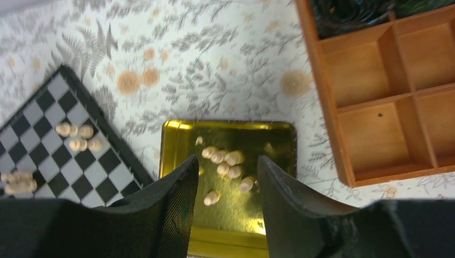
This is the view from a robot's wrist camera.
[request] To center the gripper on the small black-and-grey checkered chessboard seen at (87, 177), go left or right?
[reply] left
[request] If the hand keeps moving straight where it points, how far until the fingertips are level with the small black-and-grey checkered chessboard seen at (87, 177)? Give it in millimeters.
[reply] approximately 95 mm
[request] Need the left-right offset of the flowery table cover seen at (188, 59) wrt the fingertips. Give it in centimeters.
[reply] 6.3 cm to the left
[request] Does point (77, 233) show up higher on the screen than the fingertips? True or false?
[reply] false
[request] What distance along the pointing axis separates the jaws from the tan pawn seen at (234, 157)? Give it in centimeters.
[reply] approximately 8.6 cm
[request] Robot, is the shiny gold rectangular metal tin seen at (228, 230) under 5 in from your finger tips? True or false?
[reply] false
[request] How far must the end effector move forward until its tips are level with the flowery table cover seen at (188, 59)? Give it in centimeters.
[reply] approximately 23.4 cm
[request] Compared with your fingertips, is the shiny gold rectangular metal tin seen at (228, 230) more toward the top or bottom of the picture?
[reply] bottom
